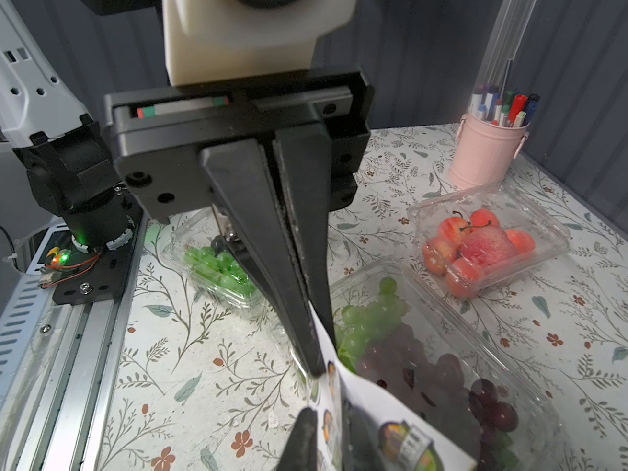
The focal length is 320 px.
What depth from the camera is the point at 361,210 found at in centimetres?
51.2

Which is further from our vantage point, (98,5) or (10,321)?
(10,321)

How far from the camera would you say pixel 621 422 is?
0.289m

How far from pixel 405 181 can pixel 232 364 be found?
0.404 m

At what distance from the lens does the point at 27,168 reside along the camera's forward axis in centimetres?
35.4

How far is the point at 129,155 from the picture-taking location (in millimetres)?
104

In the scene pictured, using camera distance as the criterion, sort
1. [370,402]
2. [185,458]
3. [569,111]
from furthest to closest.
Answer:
[569,111] → [185,458] → [370,402]

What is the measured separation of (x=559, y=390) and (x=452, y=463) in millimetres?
337

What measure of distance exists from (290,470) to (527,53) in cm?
85.1

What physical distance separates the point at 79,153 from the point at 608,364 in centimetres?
60.9

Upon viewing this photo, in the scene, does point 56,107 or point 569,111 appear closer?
point 56,107

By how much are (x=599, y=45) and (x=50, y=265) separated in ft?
2.865

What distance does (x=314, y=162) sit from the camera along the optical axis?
115mm

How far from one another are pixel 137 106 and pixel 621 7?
0.722 metres

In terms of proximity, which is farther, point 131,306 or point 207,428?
point 131,306

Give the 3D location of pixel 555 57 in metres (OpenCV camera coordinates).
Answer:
(0.469, -0.320, 0.598)

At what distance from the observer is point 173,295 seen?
39.2 centimetres

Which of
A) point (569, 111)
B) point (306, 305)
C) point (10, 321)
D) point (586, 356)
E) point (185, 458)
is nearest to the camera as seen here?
point (306, 305)

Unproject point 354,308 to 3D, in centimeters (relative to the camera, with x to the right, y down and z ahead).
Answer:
(4.2, 7.0, 32.7)

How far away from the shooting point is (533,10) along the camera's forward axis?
63.4cm

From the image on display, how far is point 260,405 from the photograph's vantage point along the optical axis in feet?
0.997

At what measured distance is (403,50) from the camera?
68.2 centimetres

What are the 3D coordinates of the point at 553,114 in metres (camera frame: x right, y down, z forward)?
(0.478, -0.225, 0.616)
